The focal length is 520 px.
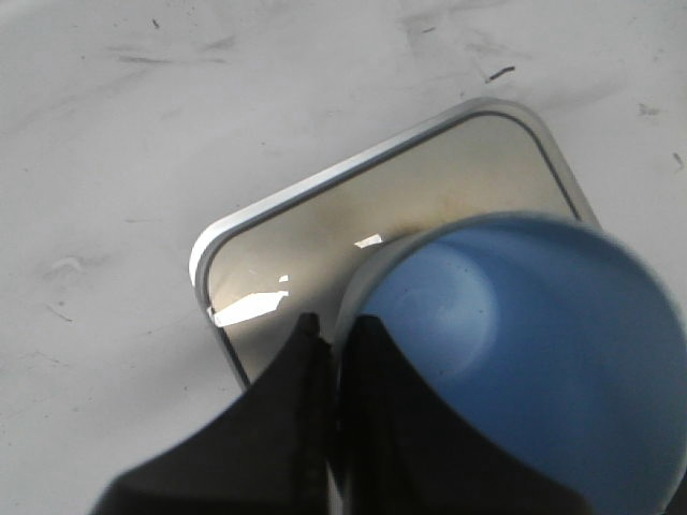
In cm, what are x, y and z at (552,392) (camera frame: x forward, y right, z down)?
(15.9, 6.2, 4.7)

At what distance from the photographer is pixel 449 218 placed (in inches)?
7.47

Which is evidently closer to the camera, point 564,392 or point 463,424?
point 463,424

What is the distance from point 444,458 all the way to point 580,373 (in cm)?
10.5

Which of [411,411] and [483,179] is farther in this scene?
[483,179]

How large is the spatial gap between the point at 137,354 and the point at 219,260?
0.219ft

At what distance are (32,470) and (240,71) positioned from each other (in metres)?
0.185

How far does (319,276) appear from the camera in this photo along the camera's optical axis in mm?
185

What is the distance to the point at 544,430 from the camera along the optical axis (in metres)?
0.155

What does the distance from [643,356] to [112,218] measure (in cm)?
19.8

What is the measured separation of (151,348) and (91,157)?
84 mm

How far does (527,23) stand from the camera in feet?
0.784

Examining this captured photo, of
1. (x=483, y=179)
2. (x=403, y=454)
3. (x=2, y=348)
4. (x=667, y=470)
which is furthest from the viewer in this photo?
(x=2, y=348)

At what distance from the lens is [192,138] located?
22.5 centimetres

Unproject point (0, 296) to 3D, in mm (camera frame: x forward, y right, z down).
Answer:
(217, -140, 26)

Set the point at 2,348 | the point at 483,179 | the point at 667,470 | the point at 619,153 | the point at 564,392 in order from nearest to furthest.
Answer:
the point at 667,470 < the point at 564,392 < the point at 483,179 < the point at 2,348 < the point at 619,153

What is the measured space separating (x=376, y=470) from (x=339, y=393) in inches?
1.51

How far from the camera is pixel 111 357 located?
217 mm

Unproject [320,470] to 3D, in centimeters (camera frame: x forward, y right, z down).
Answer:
(7.0, -0.3, 3.1)

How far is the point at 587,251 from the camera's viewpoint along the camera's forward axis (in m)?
0.161

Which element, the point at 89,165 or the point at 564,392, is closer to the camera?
the point at 564,392

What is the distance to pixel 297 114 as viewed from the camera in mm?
228

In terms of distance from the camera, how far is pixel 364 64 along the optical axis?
0.763 feet
